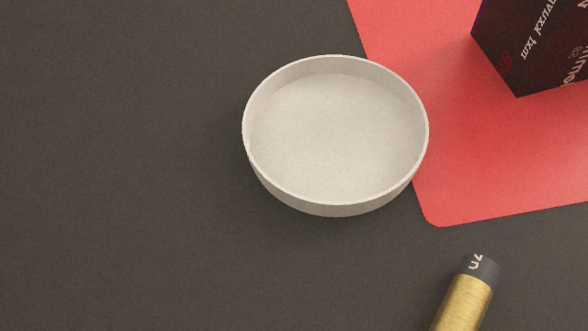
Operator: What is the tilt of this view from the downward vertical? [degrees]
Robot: 32 deg
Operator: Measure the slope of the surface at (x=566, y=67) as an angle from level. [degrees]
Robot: 90 deg
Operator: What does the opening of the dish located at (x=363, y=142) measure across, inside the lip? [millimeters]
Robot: 114 mm
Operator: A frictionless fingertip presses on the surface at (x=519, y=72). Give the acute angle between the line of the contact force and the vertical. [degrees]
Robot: 90 deg
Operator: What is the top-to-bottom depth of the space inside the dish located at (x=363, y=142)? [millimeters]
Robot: 16 mm
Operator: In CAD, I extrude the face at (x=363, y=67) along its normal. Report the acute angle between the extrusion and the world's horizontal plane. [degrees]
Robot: 4 deg
